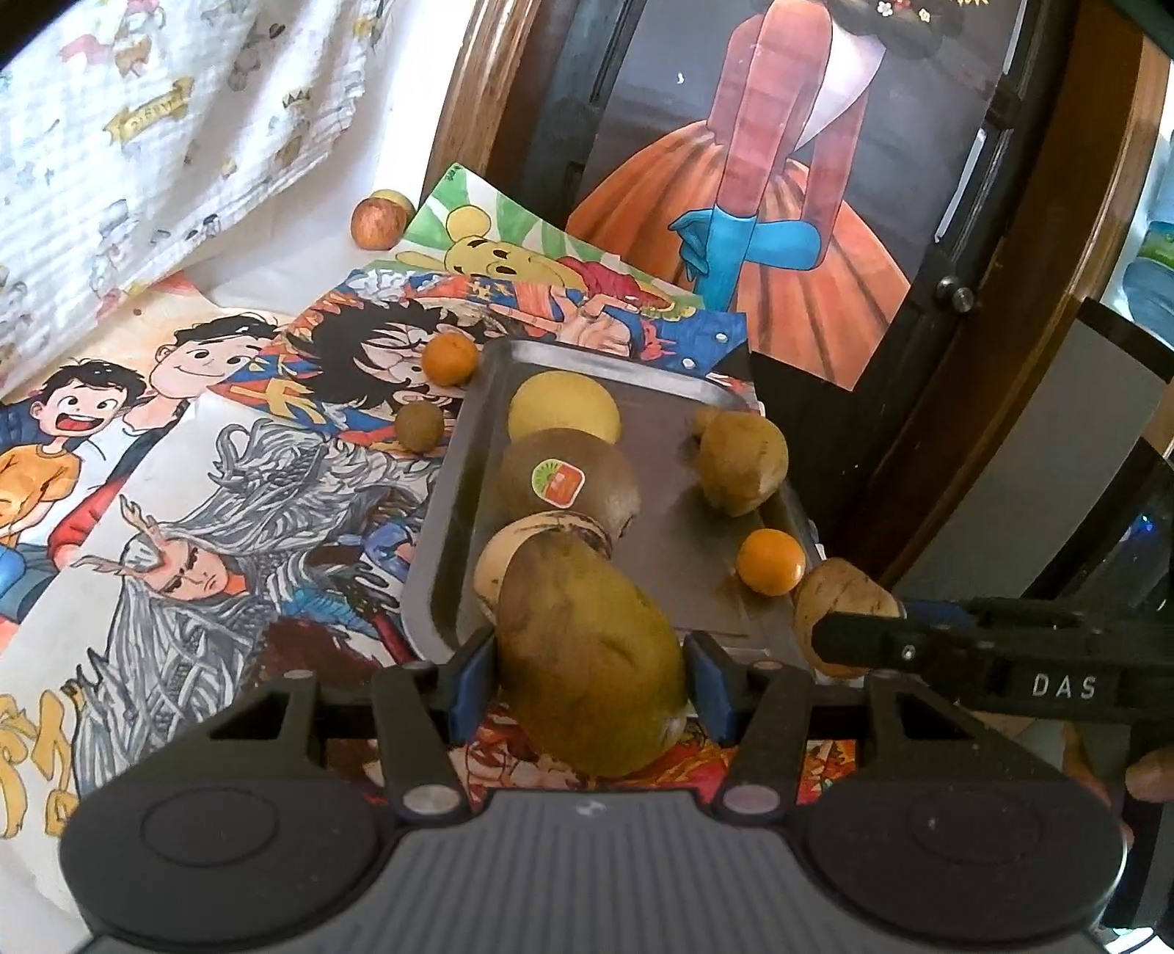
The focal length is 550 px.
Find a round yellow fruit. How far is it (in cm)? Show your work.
Location: (556, 398)
Edges: (510, 404), (617, 408)
Size in the image = √((617 - 510)² + (408 - 404)²) = 107 px
Physical size ≈ 5.6 cm
Distance = focal length × physical size / size in the image = 550 × 5.6 / 107 = 28.8 cm
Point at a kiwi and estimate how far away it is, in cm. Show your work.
Location: (560, 468)
Edges: (500, 466), (639, 493)
Size in the image = √((639 - 500)² + (493 - 466)²) = 142 px
Physical size ≈ 6.2 cm
Distance = focal length × physical size / size in the image = 550 × 6.2 / 142 = 24.0 cm
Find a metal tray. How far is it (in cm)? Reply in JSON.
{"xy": [679, 548], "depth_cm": 27.9}
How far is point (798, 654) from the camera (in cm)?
24.0
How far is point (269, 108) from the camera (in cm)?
28.2
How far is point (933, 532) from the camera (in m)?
0.79
